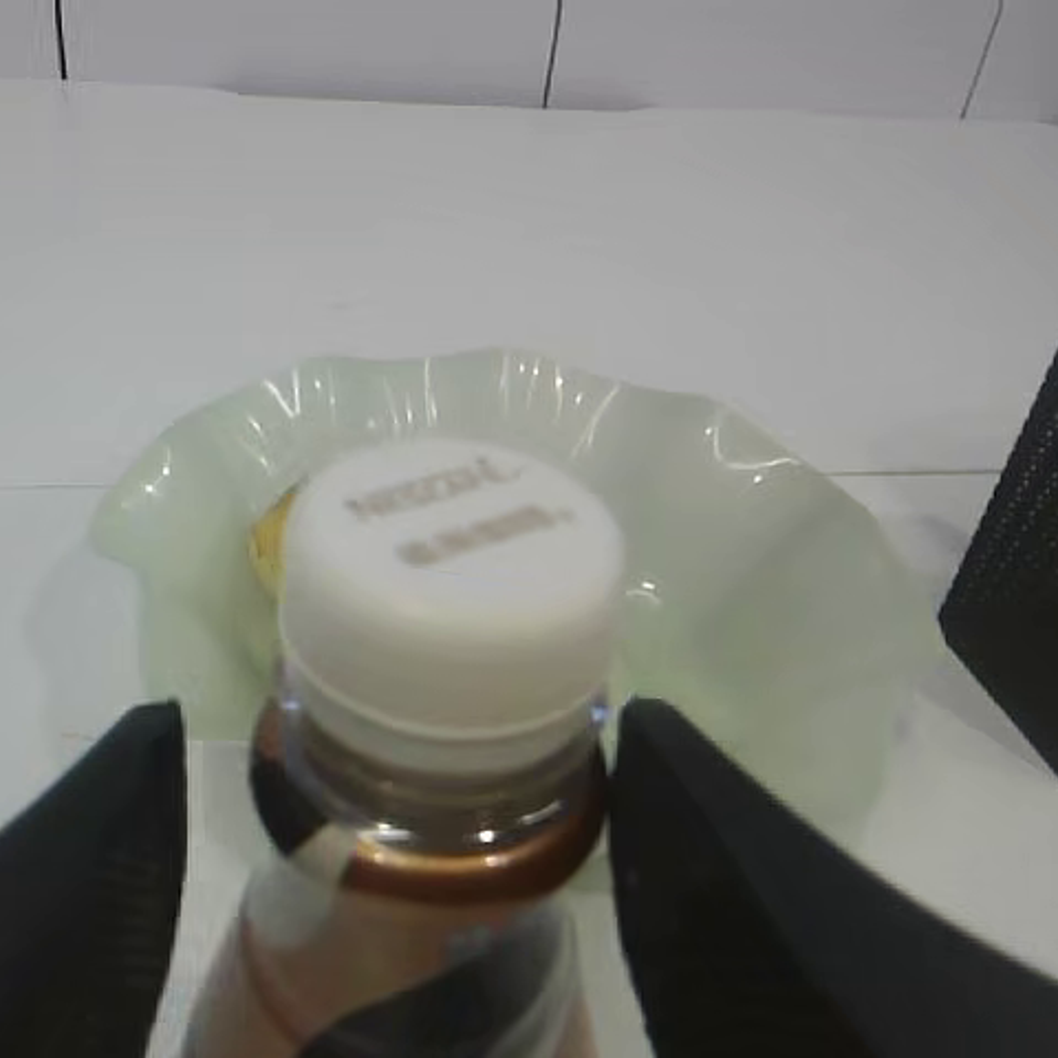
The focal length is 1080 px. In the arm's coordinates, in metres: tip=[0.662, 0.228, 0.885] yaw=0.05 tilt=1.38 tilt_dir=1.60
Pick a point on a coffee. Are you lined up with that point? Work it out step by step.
Coffee: pixel (448, 596)
Going straight down, the gripper lands at: (401, 779)
Error right in the image ≈ -0.001 m
Error up in the image ≈ -0.013 m (measured in the arm's xy plane; from this camera angle, the point appears above the landing spot)
Image right, in the arm's axes = (cos(yaw), sin(yaw)) = (cos(0.05), sin(0.05)) = (0.999, 0.050)
Image up, in the arm's axes = (-sin(yaw), cos(yaw)) = (-0.050, 0.999)
Move = error right × image right + error up × image up = -0.001 × (0.999, 0.050) + (-0.013) × (-0.050, 0.999) = (0.000, -0.013) m
Goal = tip + move = (0.662, 0.228) + (0.000, -0.013) = (0.662, 0.215) m
Distance to move = √(0.000² + (-0.013)²) = 0.013 m
Lined up (within 0.02 m)? 0.013 < 0.02, so yes
